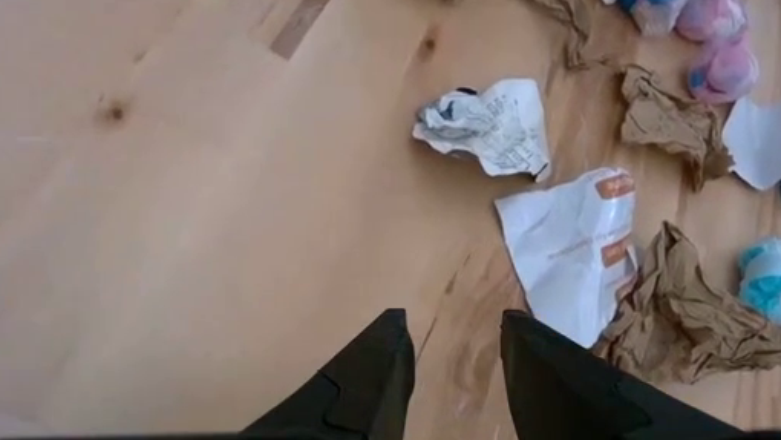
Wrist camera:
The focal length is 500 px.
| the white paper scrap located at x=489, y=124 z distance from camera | 23 cm. |
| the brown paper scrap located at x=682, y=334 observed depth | 23 cm. |
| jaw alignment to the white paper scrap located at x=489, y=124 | 2 cm right, 3 cm up. |
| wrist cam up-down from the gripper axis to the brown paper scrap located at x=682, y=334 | 6 cm down. |
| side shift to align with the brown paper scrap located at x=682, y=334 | 12 cm right. |
